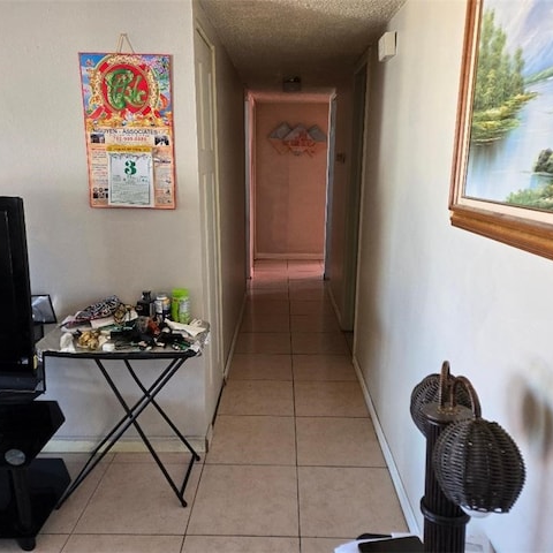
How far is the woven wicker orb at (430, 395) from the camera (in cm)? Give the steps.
Opposite edges: (411, 417), (465, 386)
Actual size ≈ 13.9 cm
Size in pixels = sqrt((465 - 411)^2 + (417 - 386)^2) = 62 px
Focal length ≈ 470 px
Depth = focal length * actual size / size in pixels = 470 * 13.9 / 62 = 105.4 cm
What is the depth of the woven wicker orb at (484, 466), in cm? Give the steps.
Opposite edges: (478, 417), (479, 513)
Actual size ≈ 16.3 cm
Size in pixels = sqrt((479 - 478)^2 + (513 - 417)^2) = 96 px
Depth = focal length * actual size / size in pixels = 470 * 16.3 / 96 = 79.8 cm
